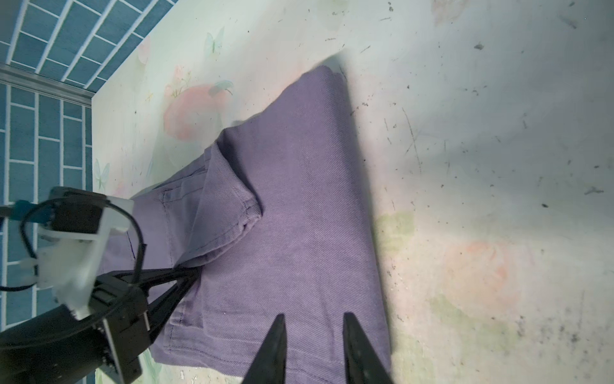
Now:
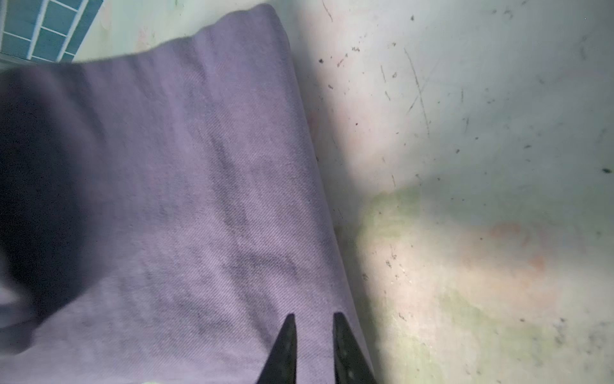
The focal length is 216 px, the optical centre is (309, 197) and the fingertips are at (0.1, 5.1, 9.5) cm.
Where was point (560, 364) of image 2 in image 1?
[522, 352]
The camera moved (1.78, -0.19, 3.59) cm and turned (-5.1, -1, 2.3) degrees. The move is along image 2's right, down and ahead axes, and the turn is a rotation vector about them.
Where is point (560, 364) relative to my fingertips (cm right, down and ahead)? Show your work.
Same point in image 1: (522, 352)
Lens distortion: small
Corrected for the turn = (522, 352) rotated by (5.1, 1, -2.3) degrees = (523, 319)
Shift in y = 319 - 364 = -45 px
Pixels from centre = 319 - 197 = 122 px
Depth = (focal length × move down - pixels from centre × move ahead) / shift = (216 × (-0.19) - 122 × 3.59) / (-45) = (-41.04 - 437.98) / (-45) = -479.02 / (-45) = 10.6 cm
Right of the camera ≈ 12.4 cm
Down from the camera ≈ 7.7 cm
Offset = (right, down, depth) - fingertips = (12.4, 7.7, 10.6) - (0.1, 5.1, 9.5) = (12.3, 2.6, 1.1) cm
Would the fingertips close on that exact spot? no
